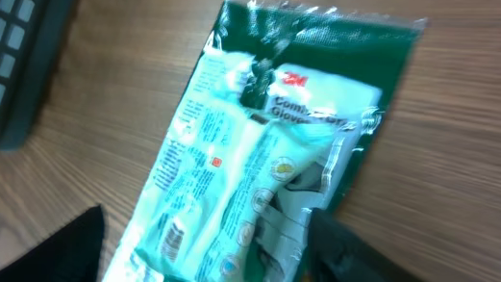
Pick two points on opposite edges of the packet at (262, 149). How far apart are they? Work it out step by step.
Actual size ≈ 13.1 cm
Opposite edges: (177, 111), (348, 187)
Apparent size = √((348 - 177)² + (187 - 111)²) = 187 px
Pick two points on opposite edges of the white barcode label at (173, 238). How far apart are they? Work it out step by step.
Actual size ≈ 1.9 cm
Opposite edges: (167, 257), (177, 227)
Apparent size = √((177 - 167)² + (257 - 227)²) = 32 px
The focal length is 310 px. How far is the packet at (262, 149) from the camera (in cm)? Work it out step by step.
Distance from the camera = focal length · actual size / apparent size = 310 · 13.1 / 187 = 21.7 cm
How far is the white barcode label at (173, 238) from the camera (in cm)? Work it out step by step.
Distance from the camera = focal length · actual size / apparent size = 310 · 1.9 / 32 = 18.4 cm
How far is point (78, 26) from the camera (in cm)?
39.7
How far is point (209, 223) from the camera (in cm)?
17.5
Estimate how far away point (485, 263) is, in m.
0.136
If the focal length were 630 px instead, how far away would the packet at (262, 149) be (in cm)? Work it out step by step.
Distance from the camera = focal length · actual size / apparent size = 630 · 13.1 / 187 = 44.1 cm
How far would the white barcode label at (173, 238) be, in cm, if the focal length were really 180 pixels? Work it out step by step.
Distance from the camera = focal length · actual size / apparent size = 180 · 1.9 / 32 = 10.7 cm
